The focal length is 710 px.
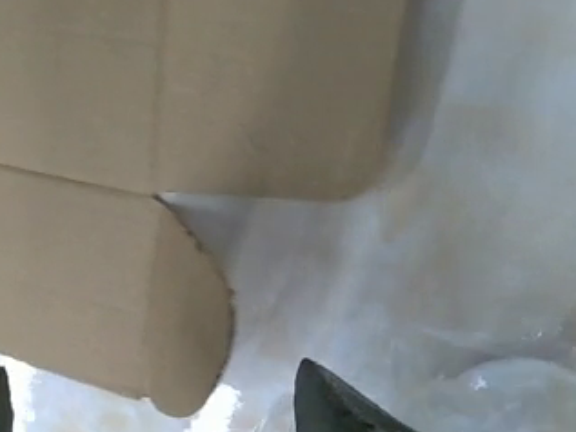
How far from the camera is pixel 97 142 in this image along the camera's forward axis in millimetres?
186

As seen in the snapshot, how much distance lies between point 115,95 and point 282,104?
0.143 ft

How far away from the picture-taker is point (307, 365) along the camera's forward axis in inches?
5.93

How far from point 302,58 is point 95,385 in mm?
118

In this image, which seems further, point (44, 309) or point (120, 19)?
point (44, 309)

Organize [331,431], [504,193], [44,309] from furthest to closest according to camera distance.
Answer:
1. [44,309]
2. [504,193]
3. [331,431]

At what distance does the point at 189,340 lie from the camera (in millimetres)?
198

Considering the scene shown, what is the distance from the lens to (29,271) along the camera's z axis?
8.11 inches

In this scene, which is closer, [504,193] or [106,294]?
[504,193]

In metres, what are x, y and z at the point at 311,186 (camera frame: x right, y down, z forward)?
(0.005, -0.007, 0.174)

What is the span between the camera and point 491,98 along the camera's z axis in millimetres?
158

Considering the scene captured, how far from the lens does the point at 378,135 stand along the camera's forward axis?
0.546ft

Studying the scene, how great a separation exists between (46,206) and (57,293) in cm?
2.8

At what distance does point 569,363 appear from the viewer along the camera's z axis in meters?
0.172

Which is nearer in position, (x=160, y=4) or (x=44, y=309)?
(x=160, y=4)

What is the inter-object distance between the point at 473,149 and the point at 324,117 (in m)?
0.033

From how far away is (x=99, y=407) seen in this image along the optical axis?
21.6cm

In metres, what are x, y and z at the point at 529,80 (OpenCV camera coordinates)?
(0.048, -0.027, 0.155)

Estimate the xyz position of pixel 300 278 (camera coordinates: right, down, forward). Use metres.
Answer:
(0.003, 0.016, 0.183)

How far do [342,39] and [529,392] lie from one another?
94 millimetres

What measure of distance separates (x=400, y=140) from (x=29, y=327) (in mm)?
126

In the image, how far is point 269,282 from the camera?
186mm

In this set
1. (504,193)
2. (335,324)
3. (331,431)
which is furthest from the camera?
(335,324)
